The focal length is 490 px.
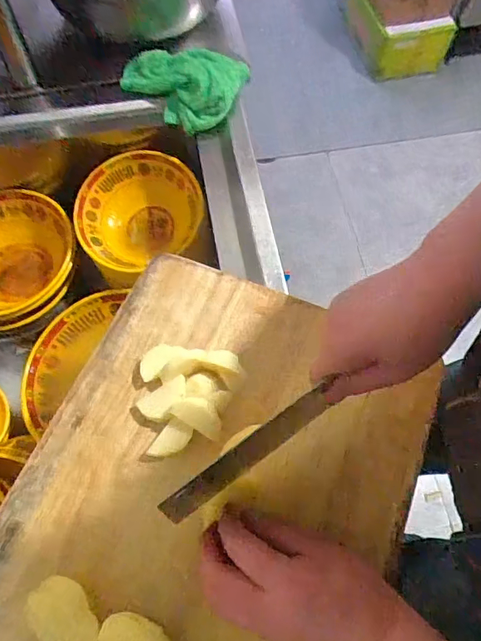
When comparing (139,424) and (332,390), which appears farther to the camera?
(139,424)

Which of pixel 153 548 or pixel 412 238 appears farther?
pixel 412 238

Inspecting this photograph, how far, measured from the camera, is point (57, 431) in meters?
0.44

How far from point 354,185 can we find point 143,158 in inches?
38.87

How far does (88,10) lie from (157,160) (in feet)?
0.68

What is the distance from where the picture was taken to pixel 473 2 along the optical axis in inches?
65.61

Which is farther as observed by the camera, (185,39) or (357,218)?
(357,218)

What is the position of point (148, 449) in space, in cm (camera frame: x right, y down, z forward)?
(-8.0, 11.3, 42.6)

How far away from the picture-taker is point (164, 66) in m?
0.64

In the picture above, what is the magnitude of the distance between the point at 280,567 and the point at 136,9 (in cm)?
66.2

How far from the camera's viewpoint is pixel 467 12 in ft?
5.55

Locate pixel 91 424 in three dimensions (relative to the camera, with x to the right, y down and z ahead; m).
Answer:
(-0.137, 0.095, 0.445)

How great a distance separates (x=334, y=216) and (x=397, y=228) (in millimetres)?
227

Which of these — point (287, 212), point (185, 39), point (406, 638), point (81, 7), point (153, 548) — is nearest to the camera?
point (406, 638)

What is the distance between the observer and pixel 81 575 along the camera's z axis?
0.39m

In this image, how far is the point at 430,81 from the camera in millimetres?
1969

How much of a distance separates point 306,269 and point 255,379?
1.16 m

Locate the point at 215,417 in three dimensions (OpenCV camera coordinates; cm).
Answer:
(-2.2, 8.5, 42.8)

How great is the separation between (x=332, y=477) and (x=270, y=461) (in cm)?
5.7

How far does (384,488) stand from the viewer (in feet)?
1.36

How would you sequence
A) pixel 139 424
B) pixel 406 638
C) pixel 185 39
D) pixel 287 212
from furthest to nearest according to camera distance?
pixel 287 212 > pixel 185 39 > pixel 139 424 > pixel 406 638

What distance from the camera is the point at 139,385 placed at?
461mm

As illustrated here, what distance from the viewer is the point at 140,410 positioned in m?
0.44
